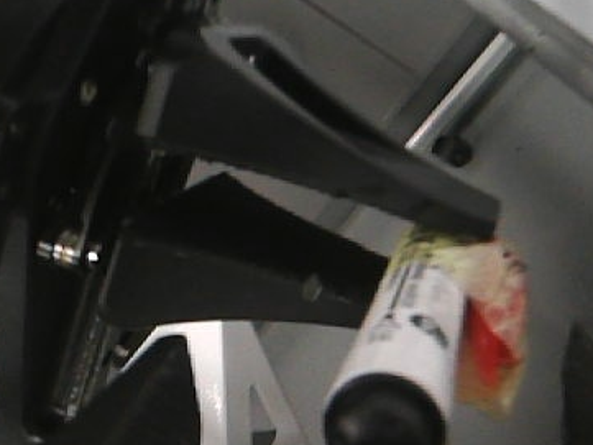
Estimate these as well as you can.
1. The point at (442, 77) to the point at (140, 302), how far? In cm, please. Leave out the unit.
123.8
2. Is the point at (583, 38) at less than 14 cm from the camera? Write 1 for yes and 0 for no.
0
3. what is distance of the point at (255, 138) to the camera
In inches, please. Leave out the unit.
6.4
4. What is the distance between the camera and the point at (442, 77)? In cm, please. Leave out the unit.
136.4
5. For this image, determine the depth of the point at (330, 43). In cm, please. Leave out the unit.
124.8
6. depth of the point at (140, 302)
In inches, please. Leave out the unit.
7.5
